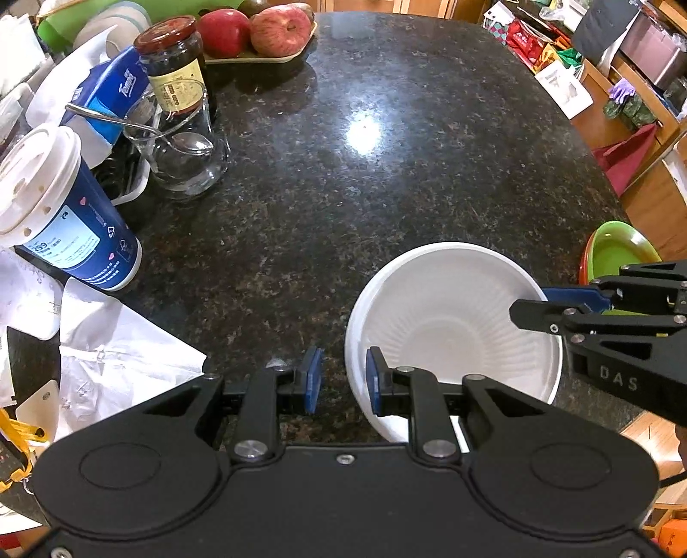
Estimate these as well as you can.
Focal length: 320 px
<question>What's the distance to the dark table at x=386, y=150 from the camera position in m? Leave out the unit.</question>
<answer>0.320</answer>
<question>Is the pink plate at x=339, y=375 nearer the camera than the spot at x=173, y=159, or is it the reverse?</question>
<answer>pink plate not found</answer>
